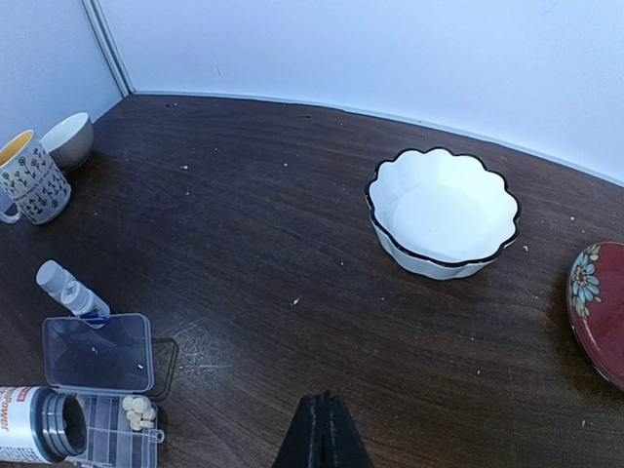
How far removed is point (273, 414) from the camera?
0.22 metres

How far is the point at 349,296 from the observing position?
0.27 m

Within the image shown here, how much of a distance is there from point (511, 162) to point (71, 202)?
61.4 cm

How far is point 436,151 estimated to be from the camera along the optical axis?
1.018ft

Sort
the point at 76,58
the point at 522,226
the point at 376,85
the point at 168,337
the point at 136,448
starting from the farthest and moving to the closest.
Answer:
the point at 76,58
the point at 376,85
the point at 522,226
the point at 168,337
the point at 136,448

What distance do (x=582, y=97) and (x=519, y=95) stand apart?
0.286 feet

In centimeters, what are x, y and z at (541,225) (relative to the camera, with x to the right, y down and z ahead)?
(23.7, -0.6, 29.4)

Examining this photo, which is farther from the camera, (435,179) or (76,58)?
(76,58)

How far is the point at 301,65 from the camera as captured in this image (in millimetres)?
454

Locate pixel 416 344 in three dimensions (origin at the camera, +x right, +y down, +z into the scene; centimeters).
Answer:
(7.7, 8.8, 23.9)

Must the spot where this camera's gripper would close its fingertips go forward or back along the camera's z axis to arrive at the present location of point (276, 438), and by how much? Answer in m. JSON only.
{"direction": "forward", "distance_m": 0.113}

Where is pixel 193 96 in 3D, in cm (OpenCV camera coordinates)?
(-23.1, -25.4, 55.5)

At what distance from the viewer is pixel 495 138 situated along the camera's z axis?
39.5 cm

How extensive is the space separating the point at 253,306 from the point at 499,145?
0.36 meters

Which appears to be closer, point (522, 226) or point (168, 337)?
point (168, 337)

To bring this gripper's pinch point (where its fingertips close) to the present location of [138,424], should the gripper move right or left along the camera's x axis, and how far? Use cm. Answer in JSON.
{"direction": "left", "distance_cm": 14.2}

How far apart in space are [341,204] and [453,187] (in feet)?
0.39

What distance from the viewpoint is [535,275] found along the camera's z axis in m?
0.26

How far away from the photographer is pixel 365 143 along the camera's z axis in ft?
1.31

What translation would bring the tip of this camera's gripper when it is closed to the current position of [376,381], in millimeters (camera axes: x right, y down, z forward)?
(43, 56, 133)

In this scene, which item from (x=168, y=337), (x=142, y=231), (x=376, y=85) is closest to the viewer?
(x=168, y=337)

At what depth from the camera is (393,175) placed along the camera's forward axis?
0.31m

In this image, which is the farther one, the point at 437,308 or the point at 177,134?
the point at 177,134

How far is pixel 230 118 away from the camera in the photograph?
0.48 meters

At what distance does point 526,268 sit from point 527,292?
0.03m

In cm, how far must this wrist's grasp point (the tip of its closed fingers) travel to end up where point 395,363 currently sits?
15.8

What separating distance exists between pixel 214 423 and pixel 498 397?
0.22 meters
